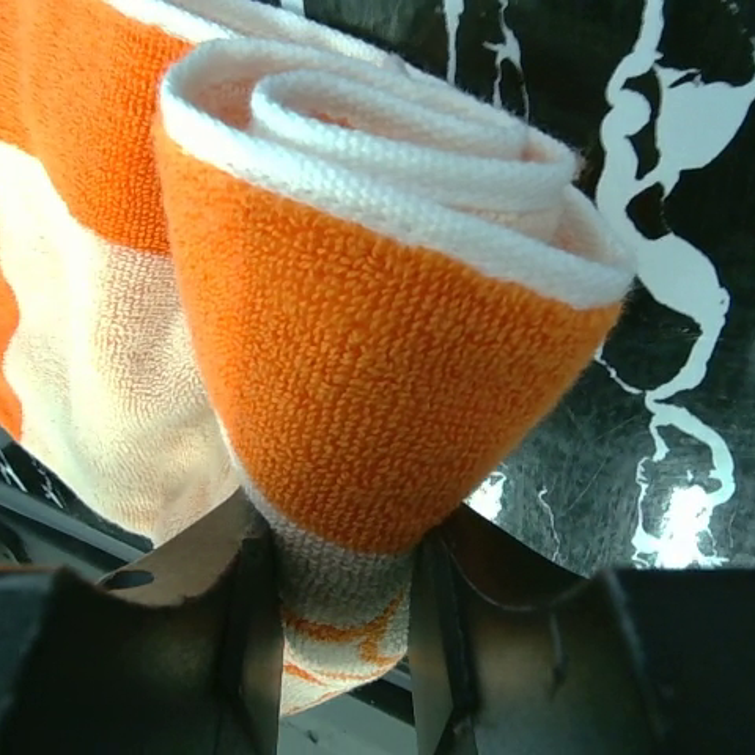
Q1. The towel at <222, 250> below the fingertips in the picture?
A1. no

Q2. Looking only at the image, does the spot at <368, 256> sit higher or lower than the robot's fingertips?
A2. higher

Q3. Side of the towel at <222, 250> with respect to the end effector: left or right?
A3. left

